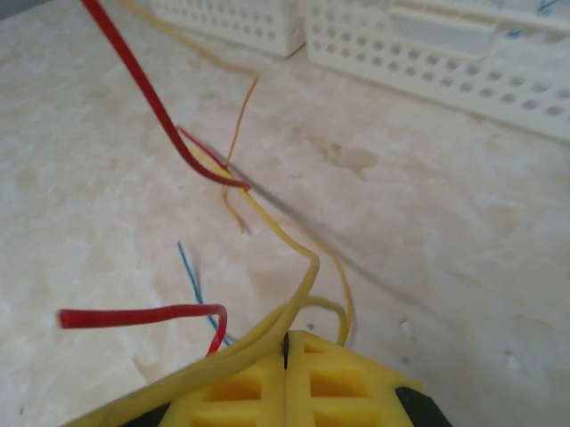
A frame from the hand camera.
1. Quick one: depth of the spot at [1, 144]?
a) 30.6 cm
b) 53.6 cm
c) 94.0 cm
a) 30.6 cm
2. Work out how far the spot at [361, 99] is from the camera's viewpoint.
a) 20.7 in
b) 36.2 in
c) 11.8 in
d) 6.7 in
c) 11.8 in
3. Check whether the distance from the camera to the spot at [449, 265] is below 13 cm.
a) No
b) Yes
a) No
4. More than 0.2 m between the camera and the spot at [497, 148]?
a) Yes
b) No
a) Yes
